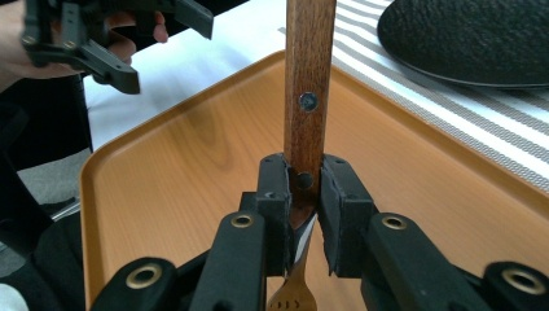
(1) What is the range offset of point 473,130 behind the handle seen at 308,64? (Unit: inches) Reply in plain English.
Solution: I'd say 5.5in.
(2) Give me the range from the camera to point 132,287. (Unit: inches) Reply in plain English.
Solution: Roughly 2.0in from the viewpoint.
(3) What depth would a depth sensor at the camera report for point 536,178? (Unit: inches) Reply in plain English.
Solution: 7.1in.
(4) What is the depth value of point 293,242? (Unit: inches) Reply in plain English.
Solution: Around 3.4in.
(5) Compared with point 522,119, is point 407,16 farther from the camera?
Solution: yes
(6) Is point 123,218 less than 20in away from where the picture was taken?
Solution: yes
(7) Q: distance between the handle seen at 308,64 and point 473,130? (Unit: inches) Reply in plain English.
Solution: Around 7.9in.
(8) For the log: distance between point 522,119 and point 293,242? (Unit: inches) Reply in plain English.
Solution: Straight line: 8.9in.
